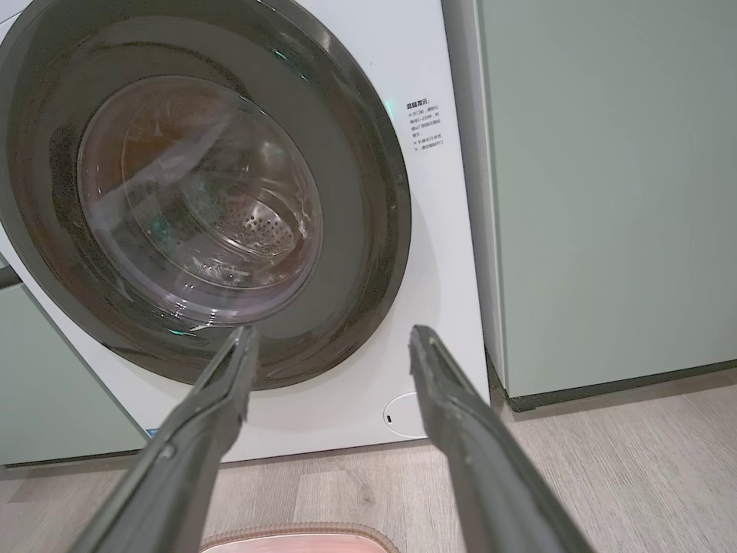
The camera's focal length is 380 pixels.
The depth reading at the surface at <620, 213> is 46.4 cm.
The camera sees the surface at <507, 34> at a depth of 37.0 cm.
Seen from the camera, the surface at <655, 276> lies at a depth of 50.7 cm.
